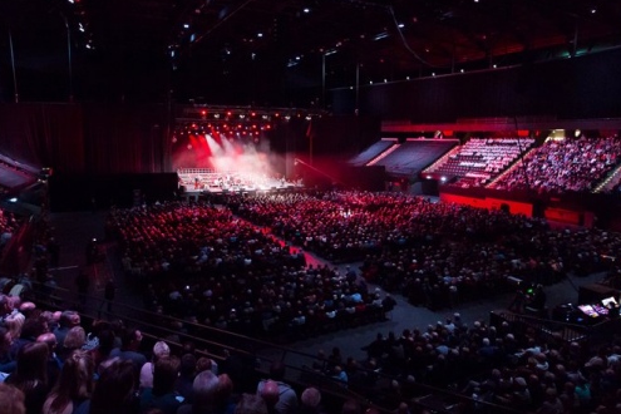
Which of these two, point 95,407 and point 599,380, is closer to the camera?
point 95,407

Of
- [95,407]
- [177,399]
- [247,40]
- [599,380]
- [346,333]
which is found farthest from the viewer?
[247,40]

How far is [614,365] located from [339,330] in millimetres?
5196

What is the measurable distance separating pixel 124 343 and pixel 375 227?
1319 centimetres

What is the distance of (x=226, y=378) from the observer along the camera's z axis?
10.2 feet

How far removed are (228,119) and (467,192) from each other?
15019 millimetres

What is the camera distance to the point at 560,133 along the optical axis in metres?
26.6

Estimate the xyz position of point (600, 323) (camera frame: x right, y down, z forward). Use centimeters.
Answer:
(628, 251, 992)

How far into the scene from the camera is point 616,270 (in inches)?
527

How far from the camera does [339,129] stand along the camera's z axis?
111ft

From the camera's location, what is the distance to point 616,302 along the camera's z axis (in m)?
10.9

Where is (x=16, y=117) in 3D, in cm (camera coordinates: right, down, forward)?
(-1551, -475, 2250)

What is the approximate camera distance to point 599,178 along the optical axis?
68.0 feet

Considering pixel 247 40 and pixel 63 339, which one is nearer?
pixel 63 339

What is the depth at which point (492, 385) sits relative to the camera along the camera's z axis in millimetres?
6489

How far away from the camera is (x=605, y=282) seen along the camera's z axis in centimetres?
1223

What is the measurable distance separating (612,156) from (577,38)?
7.53 meters

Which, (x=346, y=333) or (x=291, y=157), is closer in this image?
(x=346, y=333)

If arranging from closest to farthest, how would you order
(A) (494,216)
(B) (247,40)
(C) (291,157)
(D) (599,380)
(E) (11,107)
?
1. (D) (599,380)
2. (A) (494,216)
3. (E) (11,107)
4. (B) (247,40)
5. (C) (291,157)

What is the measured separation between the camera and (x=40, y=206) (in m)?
19.0

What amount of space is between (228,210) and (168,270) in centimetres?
962

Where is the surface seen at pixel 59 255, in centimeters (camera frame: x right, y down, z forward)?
(-859, 164, 1470)

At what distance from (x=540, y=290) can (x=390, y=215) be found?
8.79m
